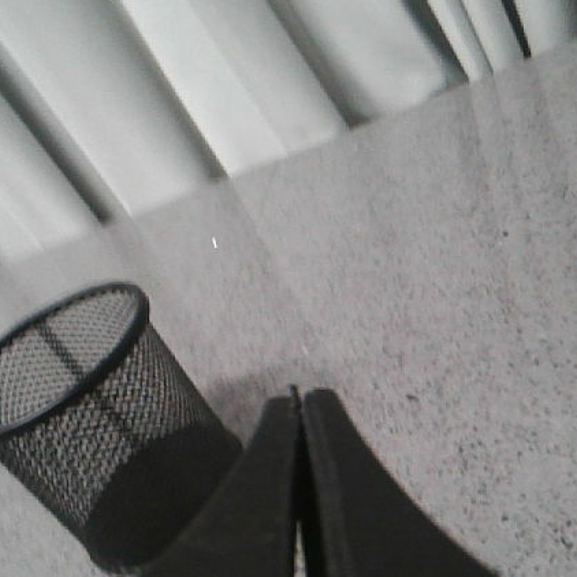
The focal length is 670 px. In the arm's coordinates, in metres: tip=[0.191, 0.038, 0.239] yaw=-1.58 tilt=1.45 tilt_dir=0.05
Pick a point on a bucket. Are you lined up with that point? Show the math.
Bucket: at (81, 406)
Spot straight below the gripper: below the image
Offset right in the image ≈ -0.103 m
Offset up in the image ≈ 0.099 m
Image right, in the arm's axes = (cos(yaw), sin(yaw)) = (cos(-1.58), sin(-1.58)) = (-0.009, -1.000)
Image up, in the arm's axes = (-sin(yaw), cos(yaw)) = (1.000, -0.009)
Move = offset right × image right + offset up × image up = -0.103 × (-0.009, -1.000) + 0.099 × (1.000, -0.009) = (0.100, 0.102) m
Target = tip + move = (0.191, 0.038) + (0.100, 0.102) = (0.291, 0.140) m
Length of the move = √(0.100² + 0.102²) = 0.143 m
Lined up (within 0.02 m)? 0.143 ≥ 0.02, so no
